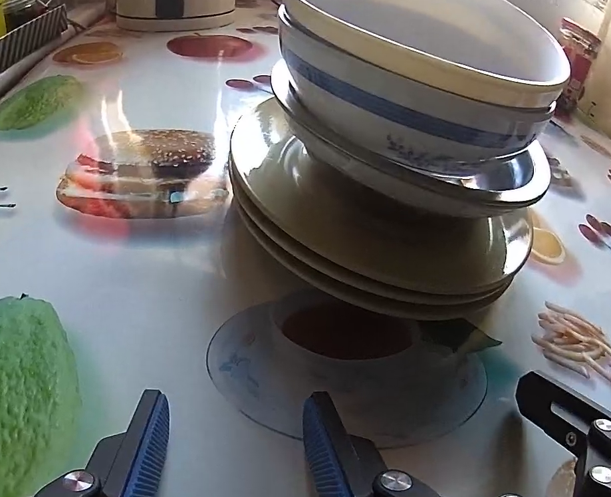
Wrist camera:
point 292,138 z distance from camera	18.2 centimeters
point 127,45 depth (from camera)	34.2 centimeters
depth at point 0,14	30.4 centimeters
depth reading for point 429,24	16.7 centimeters
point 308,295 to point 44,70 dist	31.7 centimeters
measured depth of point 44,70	28.7 centimeters
